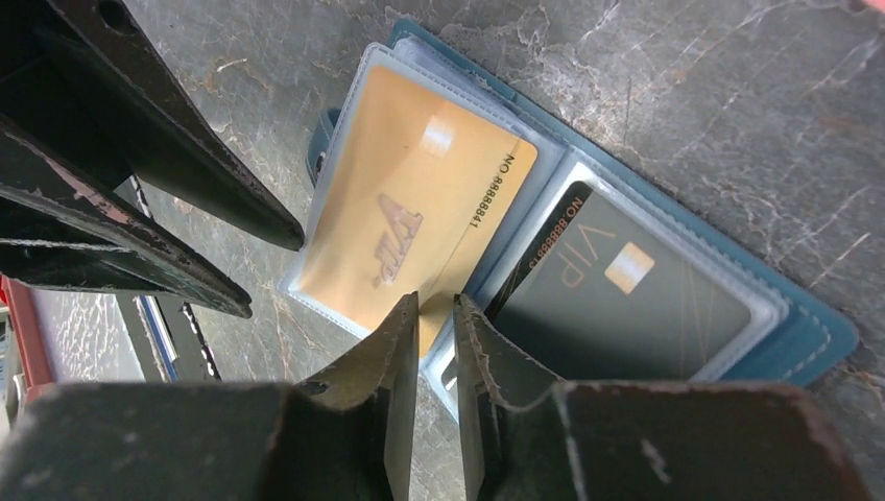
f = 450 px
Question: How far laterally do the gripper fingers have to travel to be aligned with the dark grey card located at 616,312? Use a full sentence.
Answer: To line the gripper up with the dark grey card located at 616,312, it needs to move 4.7 cm to the right.

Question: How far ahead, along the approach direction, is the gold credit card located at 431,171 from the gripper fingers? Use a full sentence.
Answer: The remaining forward travel before the fingers are even with the gold credit card located at 431,171 is 2.4 cm.

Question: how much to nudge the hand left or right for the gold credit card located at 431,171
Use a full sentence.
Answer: The lateral shift required before the jaws line up with the gold credit card located at 431,171 is 0.1 cm to the left.

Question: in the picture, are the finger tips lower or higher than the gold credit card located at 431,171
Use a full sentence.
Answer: In the picture, the finger tips appear lower than the gold credit card located at 431,171.

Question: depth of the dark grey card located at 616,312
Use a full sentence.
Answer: The range from the camera to the dark grey card located at 616,312 is 11.5 cm.

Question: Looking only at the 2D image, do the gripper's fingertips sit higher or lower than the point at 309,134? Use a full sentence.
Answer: In the 2D image, the gripper's fingertips appear lower than the point at 309,134.

